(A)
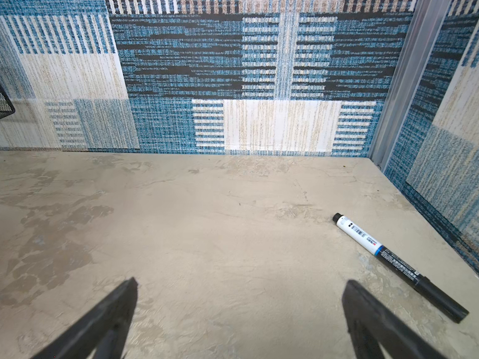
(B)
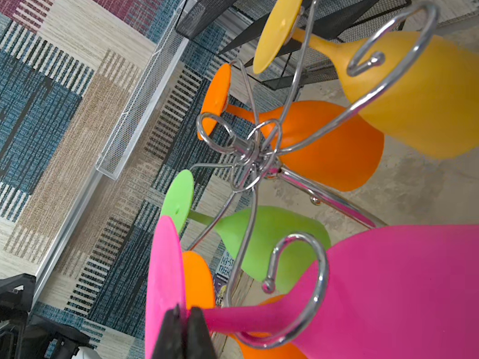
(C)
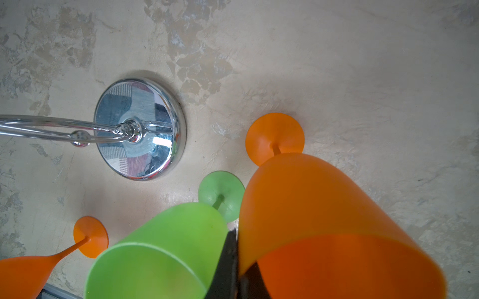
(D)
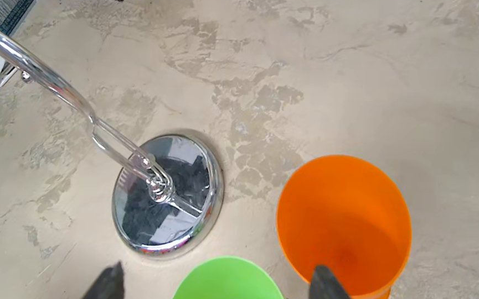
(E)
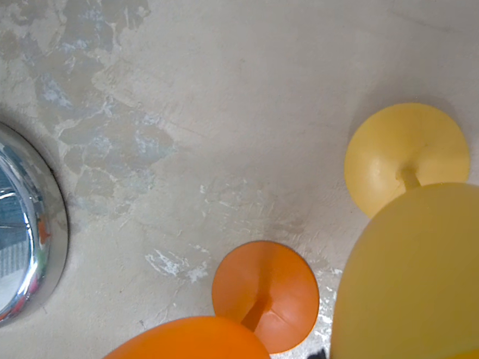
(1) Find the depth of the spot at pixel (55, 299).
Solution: 31.3cm
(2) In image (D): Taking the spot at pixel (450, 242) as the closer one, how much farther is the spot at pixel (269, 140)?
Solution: 9.0cm
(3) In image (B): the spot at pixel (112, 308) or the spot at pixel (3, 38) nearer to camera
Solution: the spot at pixel (3, 38)
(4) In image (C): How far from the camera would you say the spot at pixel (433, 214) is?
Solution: 20.9cm
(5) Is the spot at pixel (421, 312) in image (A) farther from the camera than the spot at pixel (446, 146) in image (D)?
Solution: nope
